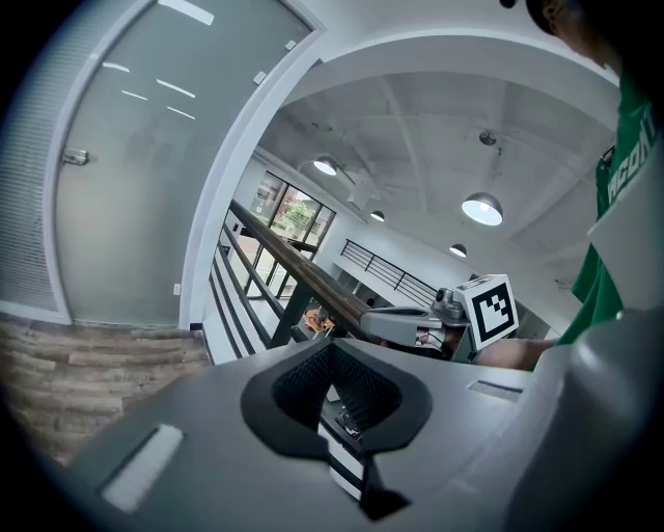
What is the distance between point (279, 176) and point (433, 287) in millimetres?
6153

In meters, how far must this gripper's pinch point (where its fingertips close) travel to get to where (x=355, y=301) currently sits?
0.313

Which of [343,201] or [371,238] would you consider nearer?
[343,201]

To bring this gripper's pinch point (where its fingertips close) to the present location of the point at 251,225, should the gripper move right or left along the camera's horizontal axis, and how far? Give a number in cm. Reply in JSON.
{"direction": "left", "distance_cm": 45.0}

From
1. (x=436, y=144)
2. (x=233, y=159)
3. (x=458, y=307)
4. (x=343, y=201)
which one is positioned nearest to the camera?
(x=458, y=307)

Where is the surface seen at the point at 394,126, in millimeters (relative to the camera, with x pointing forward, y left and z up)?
(2245, -1140, 2504)

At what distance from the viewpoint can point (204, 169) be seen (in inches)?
24.69

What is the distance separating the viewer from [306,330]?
17.181ft

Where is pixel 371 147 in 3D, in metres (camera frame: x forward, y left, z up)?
(3.154, -0.918, 2.705)

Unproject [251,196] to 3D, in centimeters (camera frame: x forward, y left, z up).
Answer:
(356.3, 206.5, 165.3)

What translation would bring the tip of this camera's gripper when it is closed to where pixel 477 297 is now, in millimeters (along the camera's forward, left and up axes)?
(27, -155, 13)

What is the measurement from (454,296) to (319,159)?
3.357 metres

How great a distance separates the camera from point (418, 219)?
5.199 metres

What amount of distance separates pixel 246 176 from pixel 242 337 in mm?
3831

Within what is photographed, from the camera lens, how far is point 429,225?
5.005 metres

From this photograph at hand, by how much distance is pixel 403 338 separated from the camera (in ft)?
0.579

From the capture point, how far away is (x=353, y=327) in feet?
1.237

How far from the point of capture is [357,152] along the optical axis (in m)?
3.537

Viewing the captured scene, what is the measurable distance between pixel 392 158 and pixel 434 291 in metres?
4.472

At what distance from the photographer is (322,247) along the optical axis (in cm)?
634.6

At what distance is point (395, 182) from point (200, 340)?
5.310 metres

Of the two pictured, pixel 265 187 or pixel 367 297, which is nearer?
pixel 265 187

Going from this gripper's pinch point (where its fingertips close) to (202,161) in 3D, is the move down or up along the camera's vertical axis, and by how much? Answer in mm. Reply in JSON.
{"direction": "up", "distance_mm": 583}

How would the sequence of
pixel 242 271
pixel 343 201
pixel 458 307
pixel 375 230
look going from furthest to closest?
pixel 375 230 → pixel 343 201 → pixel 242 271 → pixel 458 307

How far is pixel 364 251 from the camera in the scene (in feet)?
21.478

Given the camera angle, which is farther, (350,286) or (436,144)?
(350,286)

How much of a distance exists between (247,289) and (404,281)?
222.60 inches
